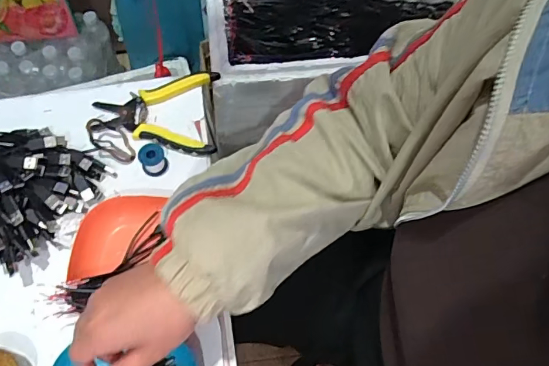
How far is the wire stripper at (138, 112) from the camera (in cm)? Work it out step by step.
Endpoints: (86, 126), (210, 118)
Physical size ~ 15.3 cm
Size in the image = sqrt((210 - 86)**2 + (126 - 118)**2) = 124 px
Focal length ~ 440 px
Depth = focal length * physical size / size in the image = 440 * 15.3 / 124 = 54.3 cm
